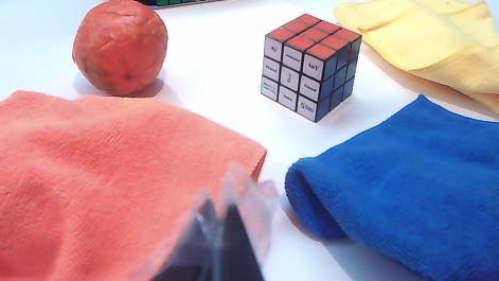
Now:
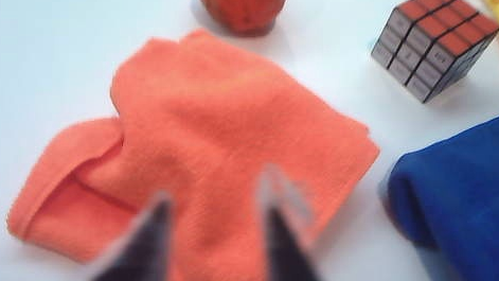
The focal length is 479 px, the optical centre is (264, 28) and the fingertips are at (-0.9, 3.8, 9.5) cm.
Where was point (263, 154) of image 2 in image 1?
[145, 175]
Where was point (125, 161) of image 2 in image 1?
out of view
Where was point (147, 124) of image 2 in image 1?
[9, 155]
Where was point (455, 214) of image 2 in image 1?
[352, 194]
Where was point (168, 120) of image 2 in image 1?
[33, 149]
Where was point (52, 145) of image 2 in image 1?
out of view
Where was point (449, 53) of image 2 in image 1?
[319, 59]
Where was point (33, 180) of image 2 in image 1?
out of view
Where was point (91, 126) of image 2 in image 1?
out of view
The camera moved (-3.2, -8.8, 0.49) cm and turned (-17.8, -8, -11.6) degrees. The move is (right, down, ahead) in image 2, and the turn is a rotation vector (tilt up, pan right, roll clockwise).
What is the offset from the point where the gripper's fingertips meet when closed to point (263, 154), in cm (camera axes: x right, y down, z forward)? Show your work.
In image 1: (145, 175)
Lens distortion: small
With the camera's turn undone = (145, 175) rotated by (17.8, 8, 11.6) degrees = (207, 2)
Disparity in y = 2 - 154 = -152 px
Pixels from centre = 2 - 28 = -26 px
Depth = (focal length * move down - pixels from centre * move ahead) / disparity = (479 * (-8.8) - (-26) * 0.49) / (-152) = (-4215.2 - (-12.74)) / (-152) = -4202.46 / (-152) = 27.6 cm
Right of the camera = (x - centre x) * depth / focal length = (263 - 264) * 27.6 / 479 = -0.1 cm
Down from the camera = (y - centre y) * depth / focal length = (154 - 28) * 27.6 / 479 = 7.3 cm
From the fingertips = (right, down, depth) - fingertips = (-0.1, 7.3, 27.6) - (-0.9, 3.8, 9.5) = (0.8, 3.5, 18.1) cm
Between the fingers? no
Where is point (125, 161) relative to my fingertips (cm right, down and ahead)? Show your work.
In image 1: out of view, so can't triangulate
Depth: about 24.8 cm
Right of the camera = (x - centre x) * depth / focal length = (125 - 264) * 24.8 / 479 = -7.2 cm
Down from the camera = (y - centre y) * depth / focal length = (161 - 28) * 24.8 / 479 = 6.9 cm
From the fingertips = (right, down, depth) - fingertips = (-7.2, 6.9, 24.8) - (-0.9, 3.8, 9.5) = (-6.3, 3.1, 15.3) cm
Between the fingers? no
